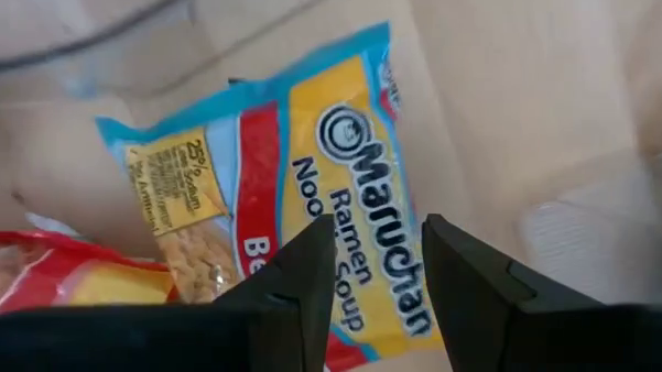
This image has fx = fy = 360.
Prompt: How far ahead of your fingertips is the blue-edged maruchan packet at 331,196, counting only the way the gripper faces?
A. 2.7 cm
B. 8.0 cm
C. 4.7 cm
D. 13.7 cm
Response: A

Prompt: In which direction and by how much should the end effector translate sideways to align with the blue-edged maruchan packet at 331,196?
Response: left: 1.8 cm

